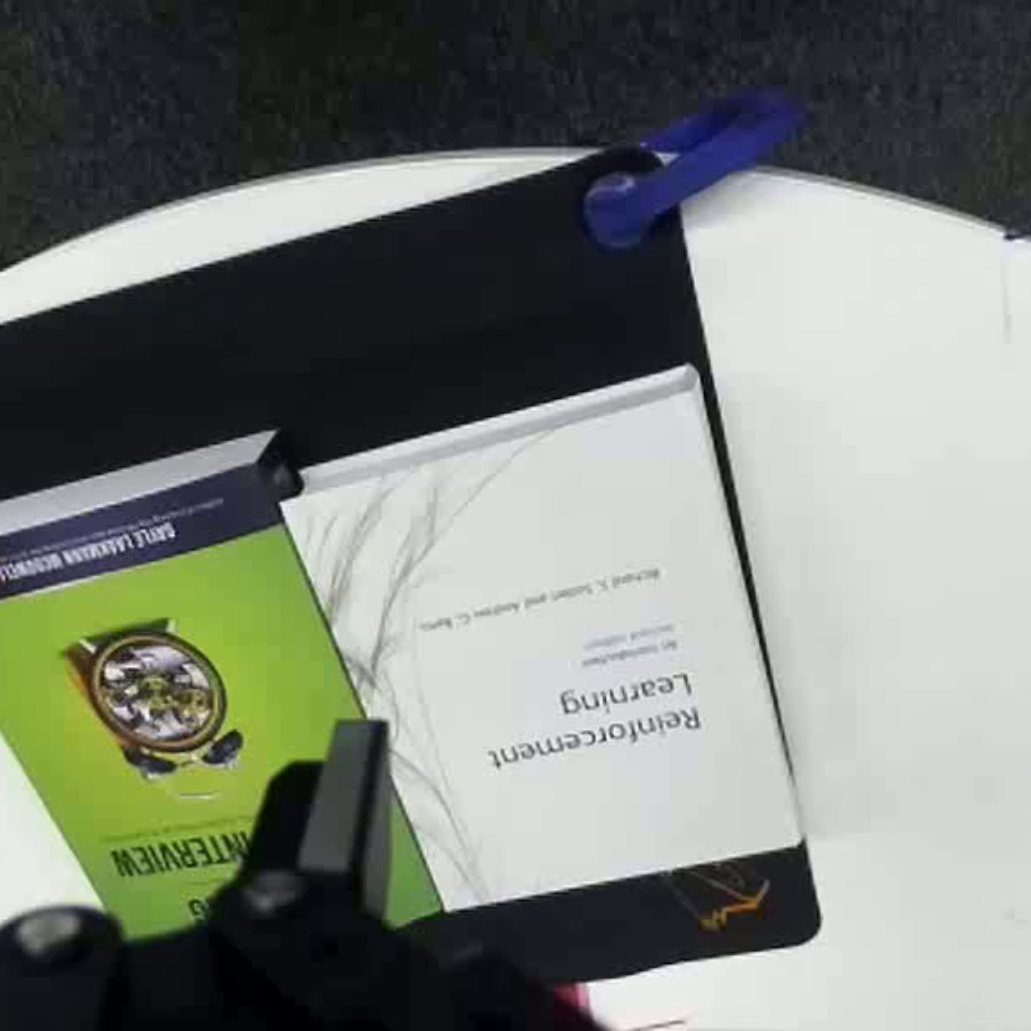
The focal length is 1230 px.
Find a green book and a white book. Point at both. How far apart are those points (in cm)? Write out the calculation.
Green book: at (116, 592), depth ≈ 55.0 cm
White book: at (517, 542), depth ≈ 53.2 cm
Difference in the image plane ≈ 18.0 cm
Depth difference = 55.0 − 53.2 = 1.8 cm
Straight-line distance = √(difference in the image plane² + depth difference²) = √(18.0² + 1.8²) = 18.1 cm
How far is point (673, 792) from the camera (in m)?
0.586
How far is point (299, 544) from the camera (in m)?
0.540
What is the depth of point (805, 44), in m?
1.122
